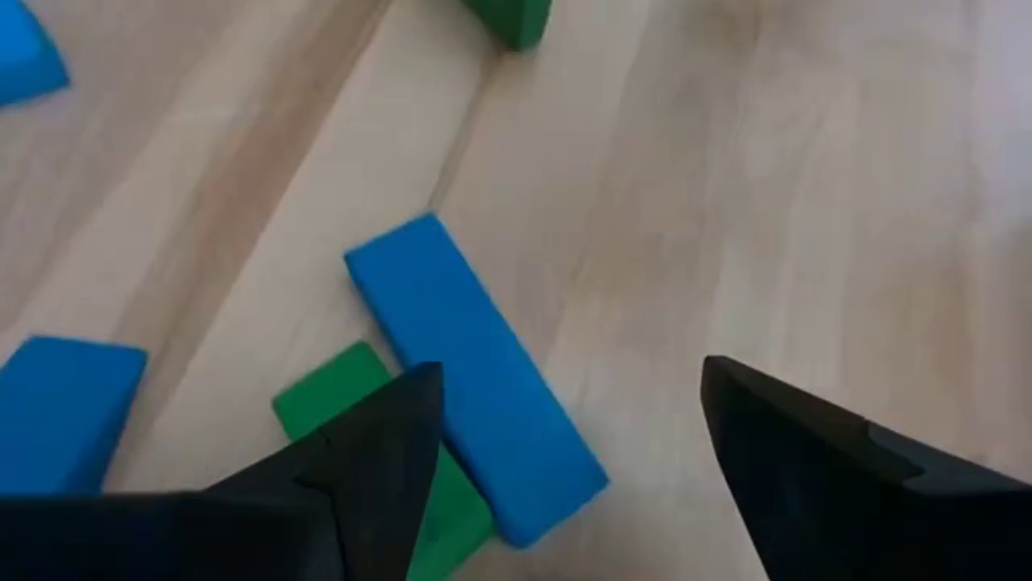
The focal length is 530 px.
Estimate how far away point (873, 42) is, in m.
0.230
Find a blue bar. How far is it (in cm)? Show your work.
Position in the image: (476, 396)
Endpoints: (394, 230), (562, 520)
Apparent span = √((562 - 394)² + (520 - 230)²) = 335 px
True span ≈ 8.8 cm
Depth = focal length · true span / apparent span = 530 · 8.8 / 335 = 13.9 cm
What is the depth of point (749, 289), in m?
0.176
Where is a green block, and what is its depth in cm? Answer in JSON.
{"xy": [337, 389], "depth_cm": 13.7}
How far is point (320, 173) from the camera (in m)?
0.166
